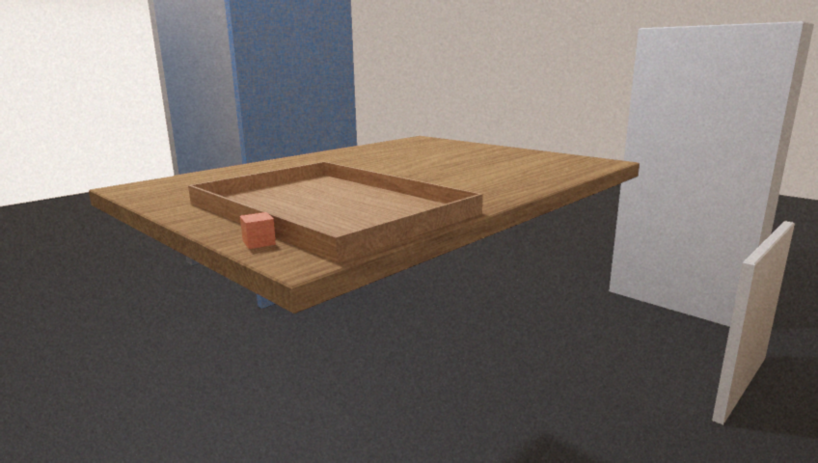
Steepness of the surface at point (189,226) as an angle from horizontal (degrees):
0
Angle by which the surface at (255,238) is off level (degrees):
90
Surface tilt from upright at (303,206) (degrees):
90
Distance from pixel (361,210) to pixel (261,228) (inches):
6.7
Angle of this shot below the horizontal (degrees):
18
